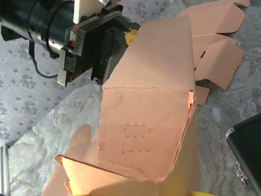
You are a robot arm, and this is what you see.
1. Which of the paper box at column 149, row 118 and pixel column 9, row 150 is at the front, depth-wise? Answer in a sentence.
Between the paper box at column 149, row 118 and pixel column 9, row 150, the one that comes first in depth is the paper box at column 149, row 118.
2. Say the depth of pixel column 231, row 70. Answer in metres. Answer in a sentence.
As far as I can tell, pixel column 231, row 70 is 0.443 m from the camera.
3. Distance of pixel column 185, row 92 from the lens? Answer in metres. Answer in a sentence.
The distance from the camera to pixel column 185, row 92 comes out to 0.097 m.
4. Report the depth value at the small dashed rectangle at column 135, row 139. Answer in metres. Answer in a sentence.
From where the picture was taken, the small dashed rectangle at column 135, row 139 is about 0.089 m away.
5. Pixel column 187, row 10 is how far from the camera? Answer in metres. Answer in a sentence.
Pixel column 187, row 10 appears at a camera distance of 0.673 m.
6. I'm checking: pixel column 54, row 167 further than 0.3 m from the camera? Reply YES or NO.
YES.
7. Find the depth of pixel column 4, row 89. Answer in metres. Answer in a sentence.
In this image, the depth of pixel column 4, row 89 is roughly 0.713 m.
